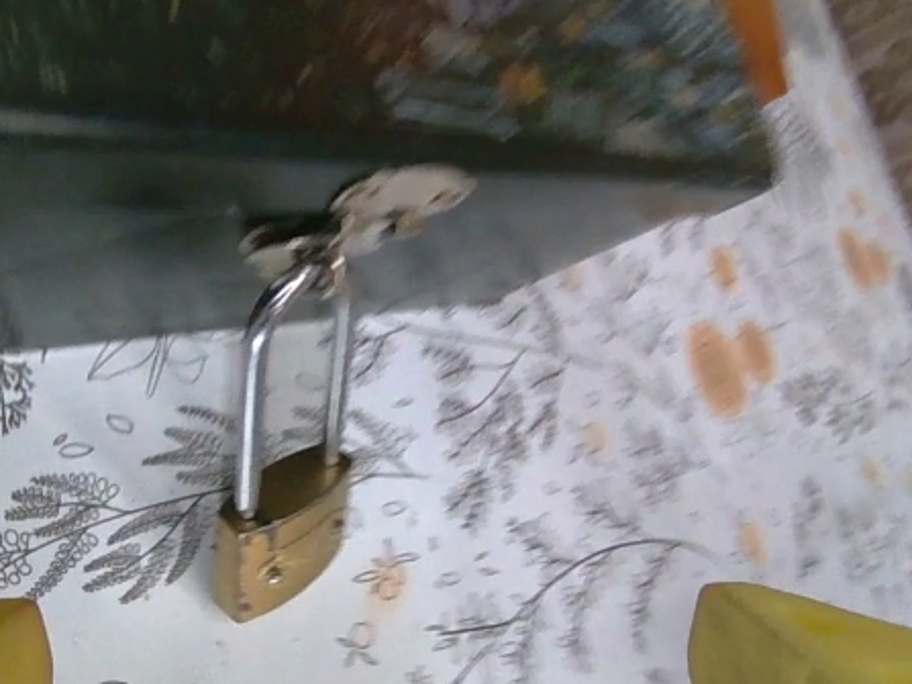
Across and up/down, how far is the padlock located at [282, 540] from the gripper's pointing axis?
left by 15 mm; down by 24 mm
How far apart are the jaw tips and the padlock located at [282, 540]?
52 mm
